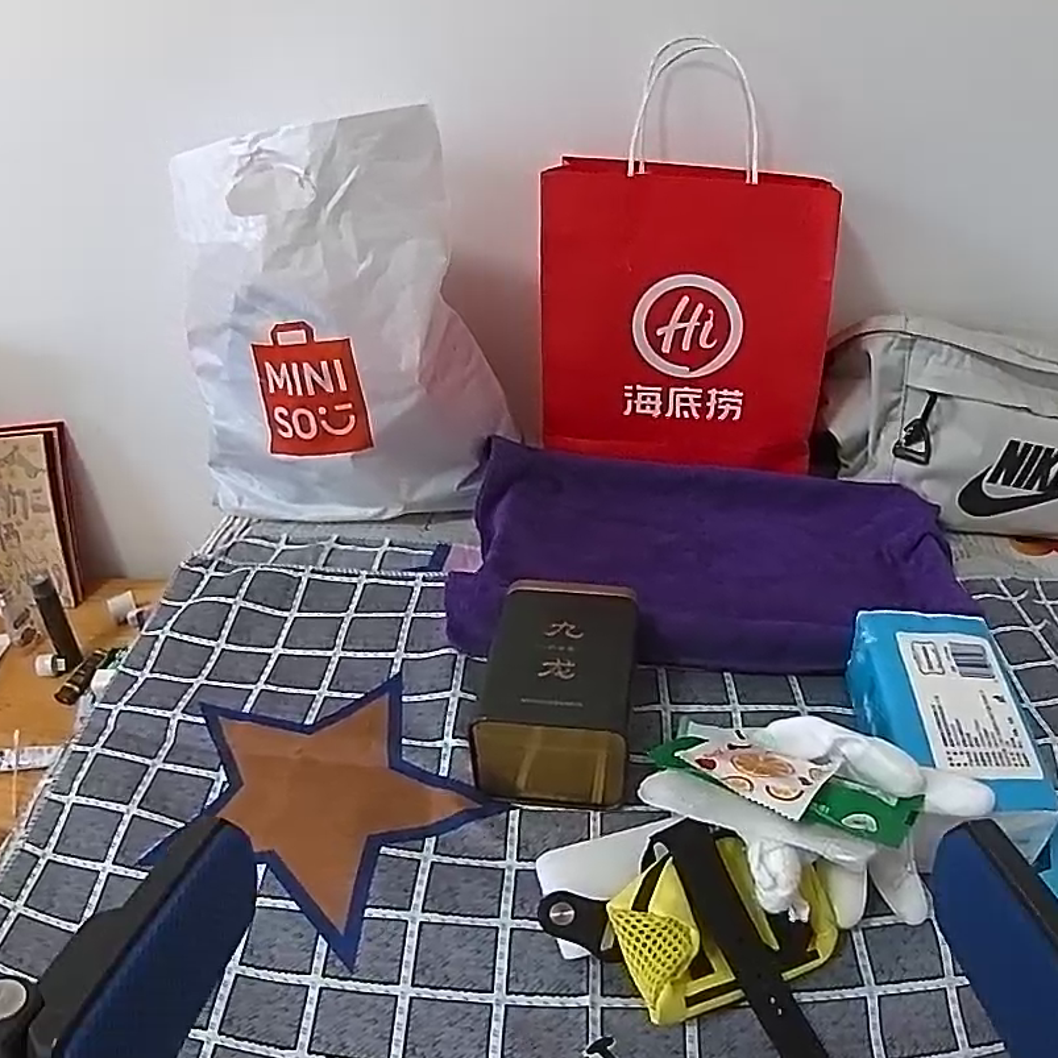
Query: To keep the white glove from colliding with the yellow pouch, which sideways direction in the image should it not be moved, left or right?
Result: Left
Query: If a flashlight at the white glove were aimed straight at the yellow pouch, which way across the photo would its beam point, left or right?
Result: Left
